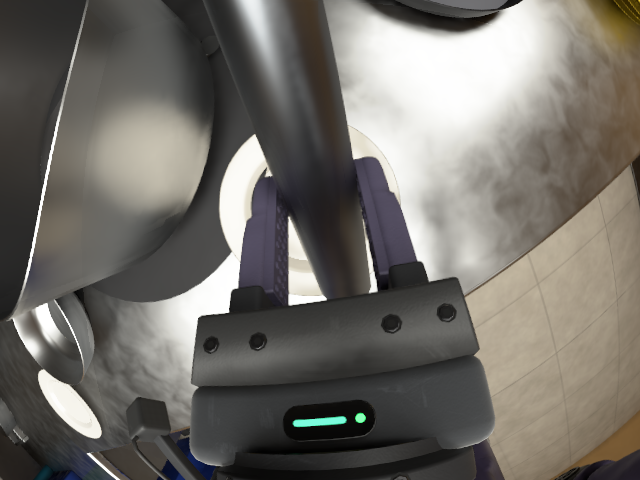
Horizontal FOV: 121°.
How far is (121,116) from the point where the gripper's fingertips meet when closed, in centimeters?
17.1

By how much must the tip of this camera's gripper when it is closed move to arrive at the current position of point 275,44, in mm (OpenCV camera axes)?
(-11, -22, -65)

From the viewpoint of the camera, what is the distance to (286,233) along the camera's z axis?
0.118 metres

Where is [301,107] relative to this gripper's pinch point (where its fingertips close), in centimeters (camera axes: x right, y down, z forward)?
(-0.5, -1.1, -5.0)

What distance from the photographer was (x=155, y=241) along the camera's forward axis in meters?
0.331

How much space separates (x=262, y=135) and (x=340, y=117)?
0.98 inches

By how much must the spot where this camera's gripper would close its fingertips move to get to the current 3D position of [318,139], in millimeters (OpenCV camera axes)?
(0, -5, -40)

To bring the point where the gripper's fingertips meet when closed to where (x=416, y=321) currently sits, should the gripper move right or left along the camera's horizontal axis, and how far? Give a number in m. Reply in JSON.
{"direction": "right", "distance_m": 0.022}

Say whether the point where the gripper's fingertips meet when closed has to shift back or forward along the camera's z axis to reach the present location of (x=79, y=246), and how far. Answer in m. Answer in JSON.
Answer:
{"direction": "forward", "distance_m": 0.066}

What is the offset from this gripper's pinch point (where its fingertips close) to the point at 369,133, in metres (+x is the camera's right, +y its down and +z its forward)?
(0.065, -0.113, 0.248)

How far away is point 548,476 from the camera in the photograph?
182.4 centimetres

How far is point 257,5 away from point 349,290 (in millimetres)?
138

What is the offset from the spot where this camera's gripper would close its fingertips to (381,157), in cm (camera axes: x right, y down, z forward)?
(7.7, -7.8, 23.6)

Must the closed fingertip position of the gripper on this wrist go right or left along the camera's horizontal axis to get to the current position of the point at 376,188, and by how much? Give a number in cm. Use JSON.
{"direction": "right", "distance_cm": 2.0}

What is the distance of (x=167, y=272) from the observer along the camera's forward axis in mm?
435

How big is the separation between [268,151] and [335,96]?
0.091ft

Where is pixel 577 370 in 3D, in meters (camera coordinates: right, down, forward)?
(1.826, 0.926, 1.463)

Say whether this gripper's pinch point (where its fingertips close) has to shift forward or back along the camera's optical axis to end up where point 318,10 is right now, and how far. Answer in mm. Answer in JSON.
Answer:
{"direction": "back", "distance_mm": 65}

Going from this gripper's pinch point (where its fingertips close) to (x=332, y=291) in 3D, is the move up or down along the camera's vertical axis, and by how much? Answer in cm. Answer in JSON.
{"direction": "down", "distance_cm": 5.3}

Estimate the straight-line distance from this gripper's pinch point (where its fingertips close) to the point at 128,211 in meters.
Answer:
0.204
